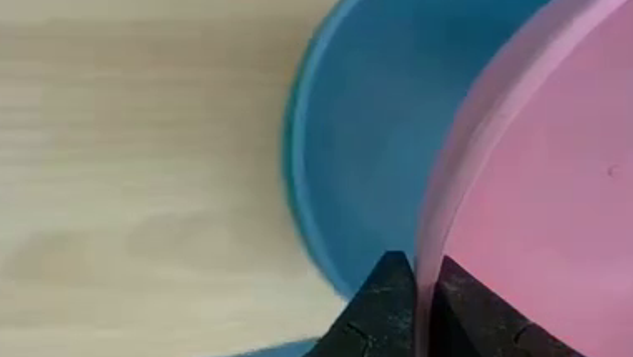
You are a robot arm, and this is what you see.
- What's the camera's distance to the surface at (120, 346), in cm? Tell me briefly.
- It's roughly 25.4 cm from the lens.
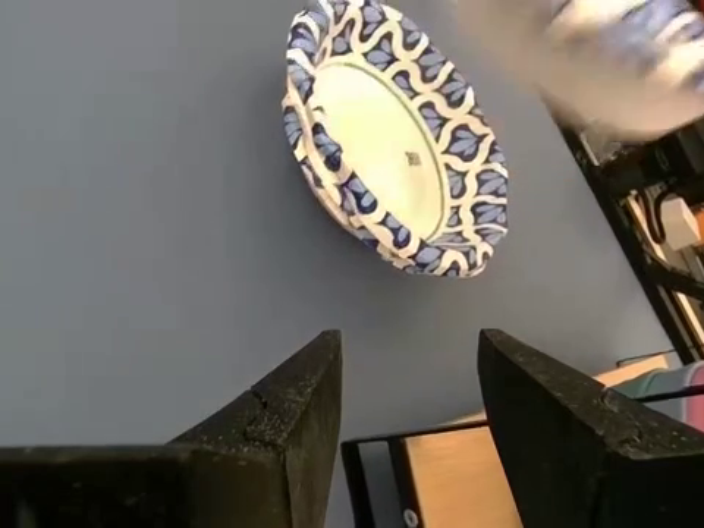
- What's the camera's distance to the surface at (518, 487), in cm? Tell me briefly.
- It's roughly 8.3 cm from the lens.
